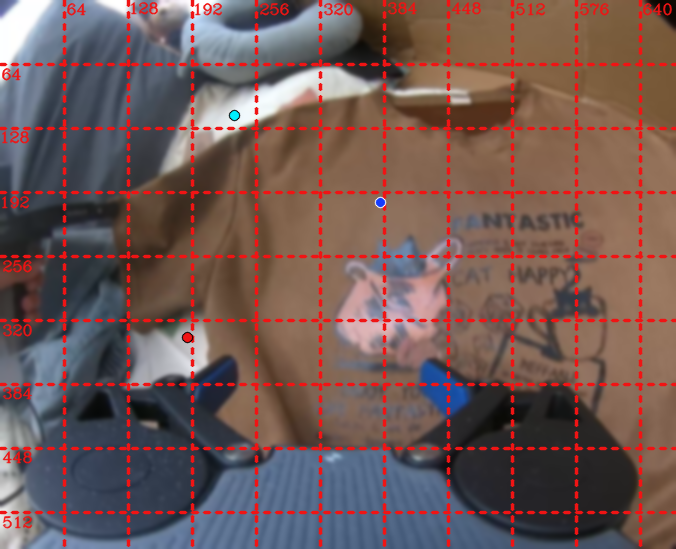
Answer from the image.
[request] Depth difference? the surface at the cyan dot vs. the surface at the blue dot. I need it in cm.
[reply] 10.0 cm.
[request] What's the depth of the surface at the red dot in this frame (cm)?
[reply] 28.3 cm.
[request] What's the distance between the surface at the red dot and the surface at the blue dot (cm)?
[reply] 22.4 cm.
